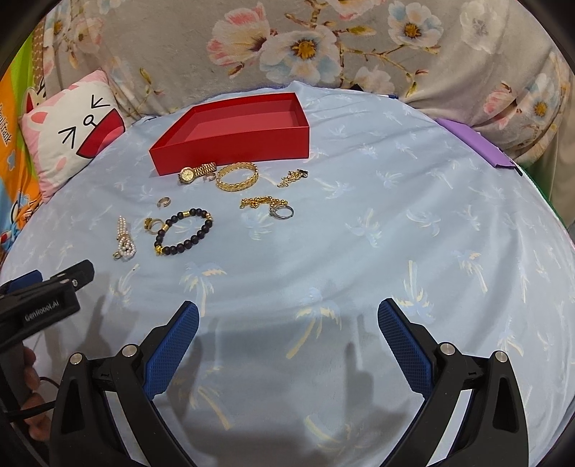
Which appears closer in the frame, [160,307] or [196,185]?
[160,307]

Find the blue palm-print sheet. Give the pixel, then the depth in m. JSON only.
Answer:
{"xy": [359, 234], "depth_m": 0.205}

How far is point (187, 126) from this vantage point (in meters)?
0.396

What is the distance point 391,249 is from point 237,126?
38.5 centimetres

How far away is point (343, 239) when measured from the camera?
202mm

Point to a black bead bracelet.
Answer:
(183, 232)

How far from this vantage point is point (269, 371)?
0.128 metres

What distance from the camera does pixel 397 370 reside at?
12.1 centimetres

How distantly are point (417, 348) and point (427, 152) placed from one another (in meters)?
0.405

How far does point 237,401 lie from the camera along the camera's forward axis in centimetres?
11.4

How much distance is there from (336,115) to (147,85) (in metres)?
0.591

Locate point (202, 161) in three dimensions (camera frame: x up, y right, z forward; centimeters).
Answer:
(11.8, -12.7, 29.6)

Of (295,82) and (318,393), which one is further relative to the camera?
(295,82)

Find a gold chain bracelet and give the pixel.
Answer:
[237, 177]

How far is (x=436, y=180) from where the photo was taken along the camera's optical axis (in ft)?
0.873

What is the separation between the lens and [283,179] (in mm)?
271

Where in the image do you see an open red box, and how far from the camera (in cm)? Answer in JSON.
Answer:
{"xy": [237, 135], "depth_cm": 27.0}

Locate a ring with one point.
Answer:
[274,212]

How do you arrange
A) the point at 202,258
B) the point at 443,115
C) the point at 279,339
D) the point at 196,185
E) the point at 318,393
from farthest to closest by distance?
the point at 443,115 > the point at 196,185 > the point at 202,258 > the point at 279,339 > the point at 318,393

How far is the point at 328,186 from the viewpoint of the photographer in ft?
0.848

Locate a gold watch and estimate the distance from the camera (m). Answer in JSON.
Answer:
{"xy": [196, 172], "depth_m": 0.285}

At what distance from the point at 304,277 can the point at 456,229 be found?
0.618 feet

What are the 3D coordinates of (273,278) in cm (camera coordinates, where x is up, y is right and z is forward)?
(-3.0, -1.2, 17.7)
